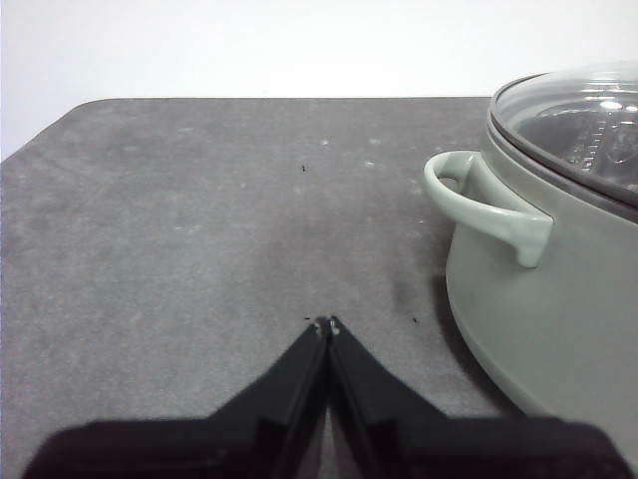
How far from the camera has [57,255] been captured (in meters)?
0.363

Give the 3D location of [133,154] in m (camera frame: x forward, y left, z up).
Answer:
(0.540, 0.230, 0.102)

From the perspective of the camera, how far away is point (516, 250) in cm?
19.4

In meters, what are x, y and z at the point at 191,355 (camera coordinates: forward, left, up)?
(0.279, 0.083, -0.071)

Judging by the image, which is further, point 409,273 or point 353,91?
point 353,91

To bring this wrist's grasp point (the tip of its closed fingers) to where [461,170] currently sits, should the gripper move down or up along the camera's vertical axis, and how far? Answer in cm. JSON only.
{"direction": "up", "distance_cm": 6.4}

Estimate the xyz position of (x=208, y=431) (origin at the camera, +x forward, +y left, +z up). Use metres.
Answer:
(0.055, 0.014, -0.023)

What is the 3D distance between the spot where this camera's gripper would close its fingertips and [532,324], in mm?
118

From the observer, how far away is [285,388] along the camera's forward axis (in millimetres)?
89

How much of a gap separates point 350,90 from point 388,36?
10.1cm

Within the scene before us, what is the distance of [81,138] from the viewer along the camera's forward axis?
583 mm

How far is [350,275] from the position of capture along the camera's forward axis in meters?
0.350

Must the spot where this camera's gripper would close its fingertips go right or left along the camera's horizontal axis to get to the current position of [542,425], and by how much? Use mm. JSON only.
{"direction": "right", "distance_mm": 27}

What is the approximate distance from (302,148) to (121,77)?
367 millimetres

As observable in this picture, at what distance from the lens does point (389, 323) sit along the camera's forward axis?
1.002ft

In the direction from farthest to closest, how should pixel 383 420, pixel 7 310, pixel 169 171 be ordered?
pixel 169 171 → pixel 7 310 → pixel 383 420

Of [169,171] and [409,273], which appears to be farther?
[169,171]

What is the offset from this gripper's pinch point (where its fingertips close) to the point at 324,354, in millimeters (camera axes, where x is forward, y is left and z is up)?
(-23, 0, -1)

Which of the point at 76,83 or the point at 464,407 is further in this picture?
the point at 76,83

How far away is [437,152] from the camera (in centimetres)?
56.2

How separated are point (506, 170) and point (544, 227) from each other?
3.5 centimetres

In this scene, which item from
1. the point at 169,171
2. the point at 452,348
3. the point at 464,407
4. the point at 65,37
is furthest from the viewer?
the point at 65,37

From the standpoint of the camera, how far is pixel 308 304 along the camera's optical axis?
321 mm

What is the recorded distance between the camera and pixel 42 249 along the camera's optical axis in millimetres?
369

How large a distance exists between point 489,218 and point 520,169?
2.9 centimetres

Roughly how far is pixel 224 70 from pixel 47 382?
1.942 feet

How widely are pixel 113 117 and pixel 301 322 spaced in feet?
1.685
